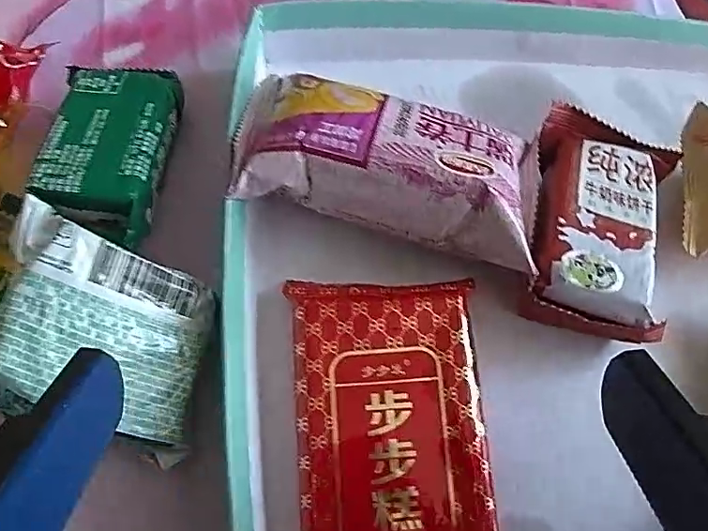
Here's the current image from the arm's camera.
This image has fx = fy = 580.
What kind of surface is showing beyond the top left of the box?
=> A pink patterned surface
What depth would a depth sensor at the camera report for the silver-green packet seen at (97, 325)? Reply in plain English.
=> Along the camera's viewing axis, the silver-green packet seen at (97, 325) is 13.7 cm out.
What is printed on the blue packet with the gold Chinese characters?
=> The packet with the gold characters is red, not blue, and it reads 步步糕.
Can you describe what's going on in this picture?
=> Several wrapped snacks are seen from above, some inside a shallow light-colored box with a teal rim and others just to its left. The wrappers come in red, pink, green and silver tones, many with Chinese writing. Two dark gripper fingers reach in from the lower left and right edges.
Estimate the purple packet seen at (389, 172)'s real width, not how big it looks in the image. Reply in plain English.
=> A gripper closing on the purple packet seen at (389, 172) needs an opening of about 4.2 cm.
